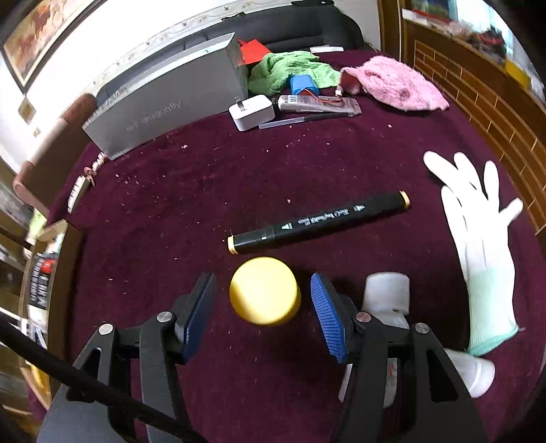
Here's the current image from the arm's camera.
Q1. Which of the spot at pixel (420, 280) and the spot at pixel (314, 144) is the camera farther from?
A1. The spot at pixel (314, 144), it's more distant.

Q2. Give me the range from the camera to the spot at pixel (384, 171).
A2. 16.5 cm, roughly.

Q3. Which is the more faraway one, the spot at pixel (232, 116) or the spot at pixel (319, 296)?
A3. The farther one is the spot at pixel (232, 116).

